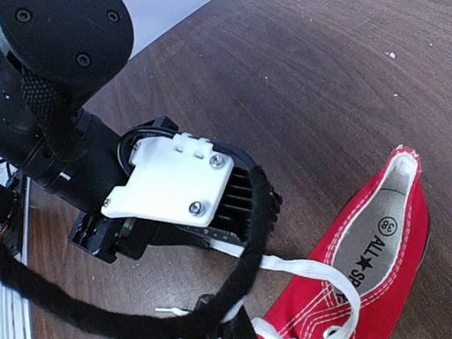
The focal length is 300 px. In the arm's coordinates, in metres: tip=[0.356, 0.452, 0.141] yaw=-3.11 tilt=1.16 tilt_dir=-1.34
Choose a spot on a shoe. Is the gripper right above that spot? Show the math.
Shoe: pixel (374, 243)
Where the gripper would land: (276, 322)
Gap right in the picture: about 0.063 m
Gap up in the picture: about 0.042 m
Picture right, in the arm's axes = (cos(yaw), sin(yaw)) = (cos(-3.11), sin(-3.11)) = (-1.000, -0.032)
Picture up, in the arm's axes = (-sin(yaw), cos(yaw)) = (0.032, -1.000)
Move = gap right * picture right + gap up * picture up = 0.063 * (-1.000, -0.032) + 0.042 * (0.032, -1.000) = (-0.062, -0.044) m
Target = tip + move = (0.356, 0.452) + (-0.062, -0.044) = (0.294, 0.408) m
Distance to move = sqrt((-0.062)^2 + (-0.044)^2) = 0.076 m
Lined up (within 0.02 m)? 0.076 >= 0.02, so no
